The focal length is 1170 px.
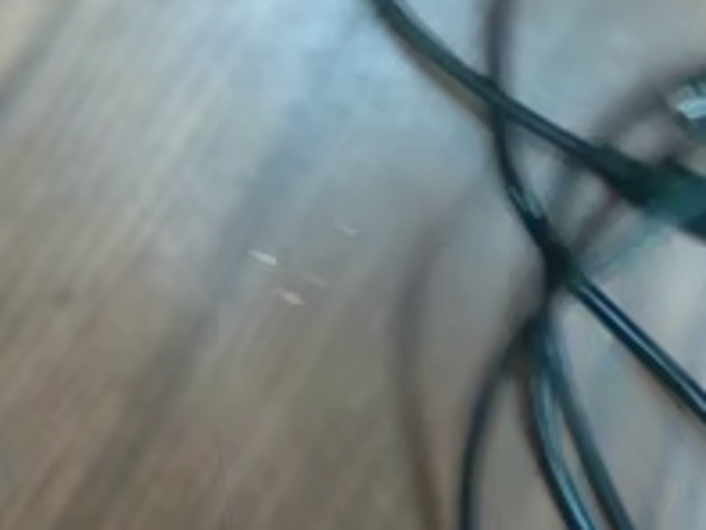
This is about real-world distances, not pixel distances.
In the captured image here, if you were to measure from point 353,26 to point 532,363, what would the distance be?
8.9cm

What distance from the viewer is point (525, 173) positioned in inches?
10.63

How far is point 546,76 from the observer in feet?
0.882

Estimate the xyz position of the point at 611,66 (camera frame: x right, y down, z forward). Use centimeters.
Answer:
(6.1, -4.7, 26.8)

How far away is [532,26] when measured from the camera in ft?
0.880

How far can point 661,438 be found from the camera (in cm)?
27.2

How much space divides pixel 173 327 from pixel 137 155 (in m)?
0.040

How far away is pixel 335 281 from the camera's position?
273mm

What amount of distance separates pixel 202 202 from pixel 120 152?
2.2 centimetres

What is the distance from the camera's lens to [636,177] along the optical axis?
0.882ft

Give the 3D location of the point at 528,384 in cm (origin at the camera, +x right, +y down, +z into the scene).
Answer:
(4.1, 2.7, 27.3)

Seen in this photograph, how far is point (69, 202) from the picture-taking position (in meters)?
0.275

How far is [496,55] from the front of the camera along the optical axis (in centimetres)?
26.9

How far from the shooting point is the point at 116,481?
278mm

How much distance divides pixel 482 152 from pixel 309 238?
0.045 m

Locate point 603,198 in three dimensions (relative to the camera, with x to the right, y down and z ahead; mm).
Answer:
(59, -16, 270)

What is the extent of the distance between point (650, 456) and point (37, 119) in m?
0.162

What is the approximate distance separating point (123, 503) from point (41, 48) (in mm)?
106
